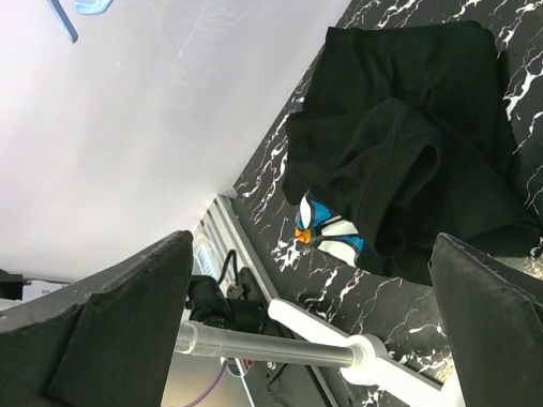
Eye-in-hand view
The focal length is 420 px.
The lateral correction needed for the black cloth at [402, 144] is to the right.
Along the tool axis, the black cloth at [402, 144] sits beyond the tool tip by 8.0 inches.
